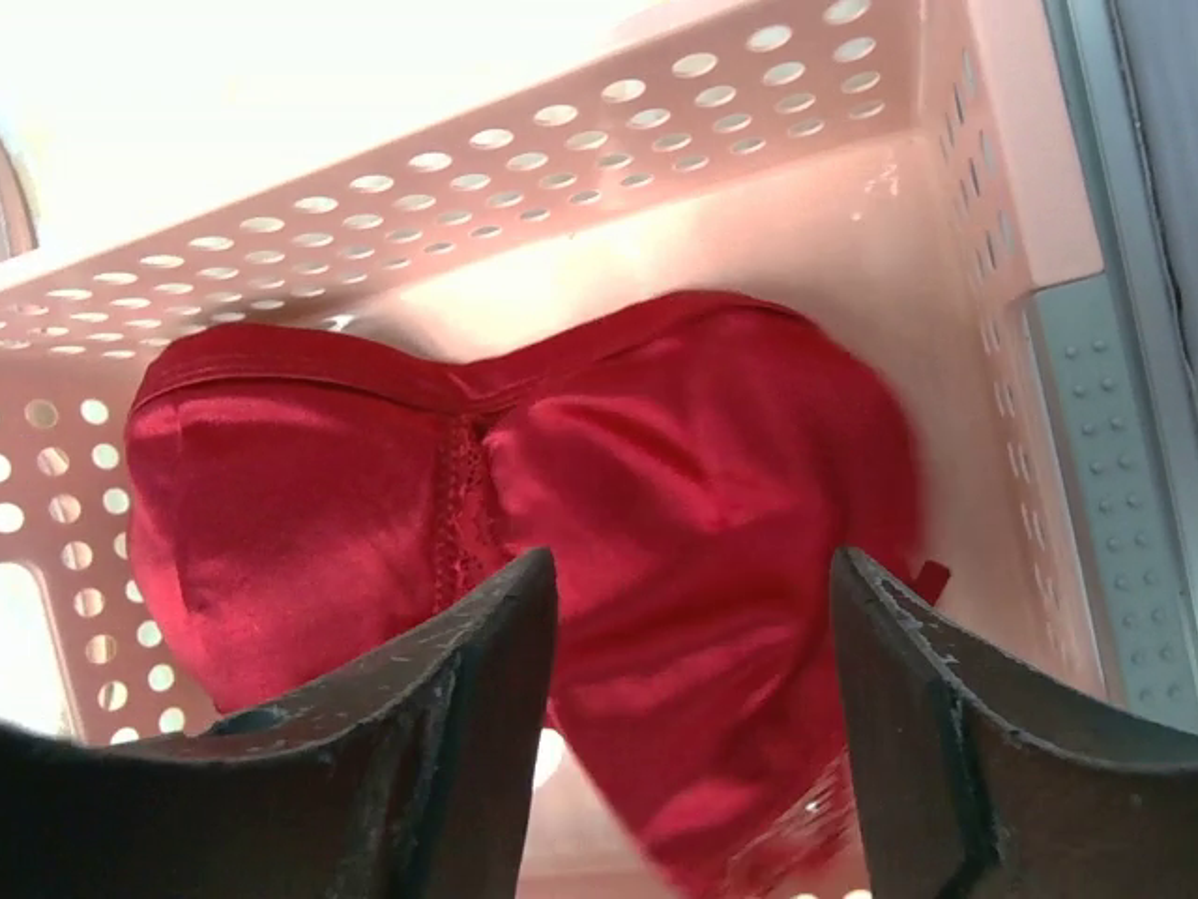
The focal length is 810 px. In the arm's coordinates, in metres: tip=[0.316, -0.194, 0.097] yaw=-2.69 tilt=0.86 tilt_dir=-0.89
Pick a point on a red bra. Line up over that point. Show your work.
Red bra: at (678, 444)
Spot straight below the gripper: (741, 536)
Gap right in the image ≈ -0.015 m
Gap up in the image ≈ 0.021 m
Image right, in the arm's axes = (cos(yaw), sin(yaw)) = (cos(-2.69), sin(-2.69)) = (-0.900, -0.436)
Image up, in the arm's axes = (-sin(yaw), cos(yaw)) = (0.436, -0.900)
Move = gap right × image right + gap up × image up = -0.015 × (-0.900, -0.436) + 0.021 × (0.436, -0.900) = (0.023, -0.012) m
Goal = tip + move = (0.316, -0.194) + (0.023, -0.012) = (0.339, -0.206) m
Length of the move = √(0.023² + (-0.012)²) = 0.026 m
Already lined up (within 0.02 m)? 0.026 ≥ 0.02, so no
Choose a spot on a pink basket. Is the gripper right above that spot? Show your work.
Pink basket: at (805, 150)
Spot straight below the gripper: (741, 536)
Gap right in the image ≈ 0.010 m
Gap up in the image ≈ 0.097 m
Image right, in the arm's axes = (cos(yaw), sin(yaw)) = (cos(-2.69), sin(-2.69)) = (-0.900, -0.436)
Image up, in the arm's axes = (-sin(yaw), cos(yaw)) = (0.436, -0.900)
Move = gap right × image right + gap up × image up = 0.010 × (-0.900, -0.436) + 0.097 × (0.436, -0.900) = (0.033, -0.092) m
Goal = tip + move = (0.316, -0.194) + (0.033, -0.092) = (0.349, -0.286) m
Length of the move = √(0.033² + (-0.092)²) = 0.098 m
Lined up (within 0.02 m)? 0.098 ≥ 0.02, so no
